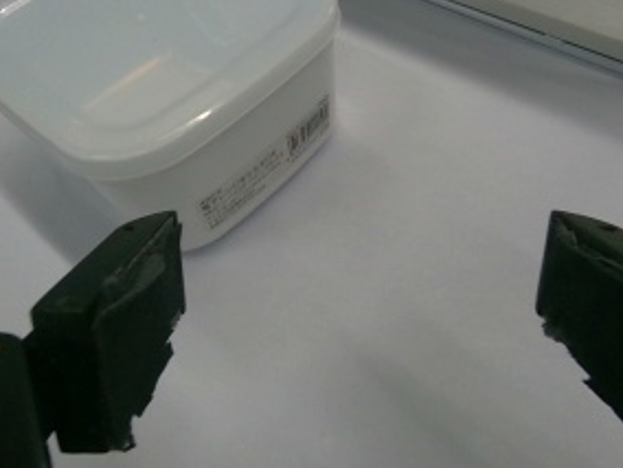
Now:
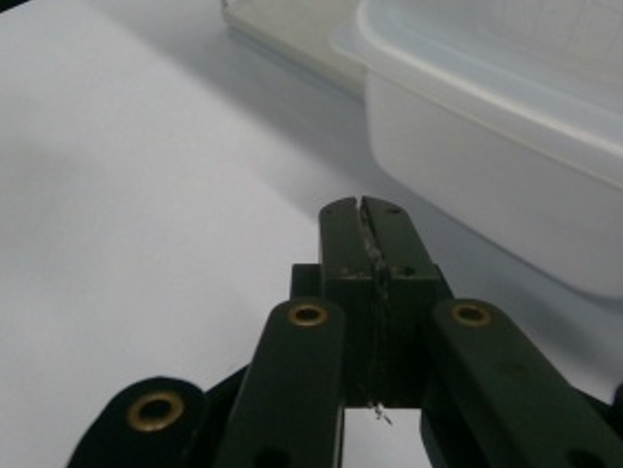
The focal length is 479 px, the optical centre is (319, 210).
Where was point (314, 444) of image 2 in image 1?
on the gripper
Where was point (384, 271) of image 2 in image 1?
on the gripper
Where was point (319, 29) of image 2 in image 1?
out of view
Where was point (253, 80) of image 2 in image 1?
out of view
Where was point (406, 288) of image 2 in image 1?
on the gripper
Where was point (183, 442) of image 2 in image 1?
on the gripper
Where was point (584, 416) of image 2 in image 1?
on the gripper
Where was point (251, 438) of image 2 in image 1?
on the gripper
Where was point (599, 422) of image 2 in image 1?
on the gripper
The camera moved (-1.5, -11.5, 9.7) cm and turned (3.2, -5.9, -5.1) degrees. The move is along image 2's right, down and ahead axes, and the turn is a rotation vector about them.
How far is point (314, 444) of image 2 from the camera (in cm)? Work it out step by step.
Same point in image 1: it moves with the camera, so can't triangulate
Depth by eye ≈ 5.0 cm
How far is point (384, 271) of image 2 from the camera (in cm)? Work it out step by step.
Same point in image 1: it moves with the camera, so can't triangulate
Depth by eye ≈ 8.2 cm
